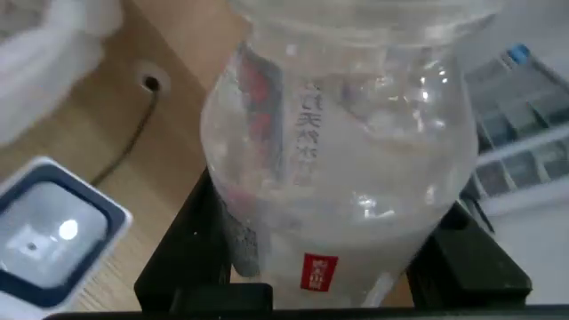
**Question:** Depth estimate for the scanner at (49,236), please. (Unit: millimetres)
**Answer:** 244 millimetres.

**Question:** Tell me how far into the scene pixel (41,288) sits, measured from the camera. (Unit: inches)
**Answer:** 9.0 inches.

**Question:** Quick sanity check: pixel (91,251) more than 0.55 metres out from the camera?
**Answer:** No.

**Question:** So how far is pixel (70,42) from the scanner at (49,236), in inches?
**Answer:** 7.5 inches.

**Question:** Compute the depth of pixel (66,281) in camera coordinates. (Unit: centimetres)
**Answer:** 24.2 centimetres.

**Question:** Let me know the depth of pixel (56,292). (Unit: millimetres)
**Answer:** 235 millimetres.

